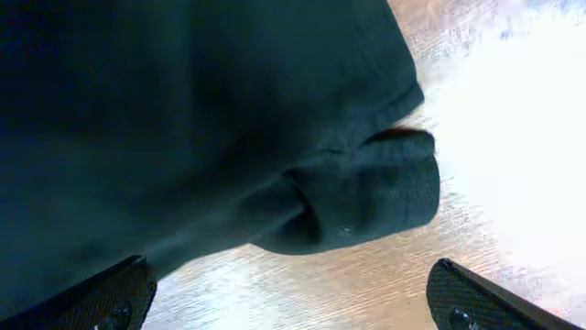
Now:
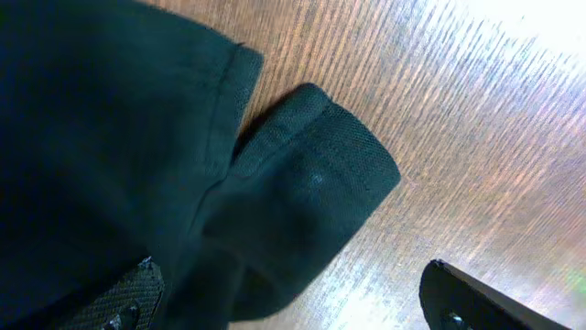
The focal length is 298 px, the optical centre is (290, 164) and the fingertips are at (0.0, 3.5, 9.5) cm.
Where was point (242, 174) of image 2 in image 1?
[356, 157]
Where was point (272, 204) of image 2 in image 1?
[351, 187]
